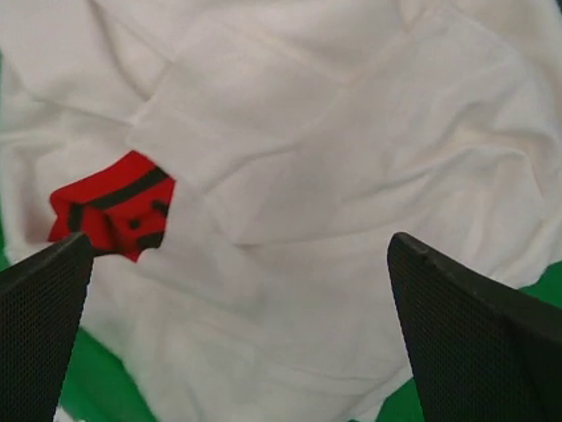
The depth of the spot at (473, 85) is 188 mm.
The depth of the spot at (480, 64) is 188 mm.
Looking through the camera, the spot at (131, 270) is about 221 mm away.
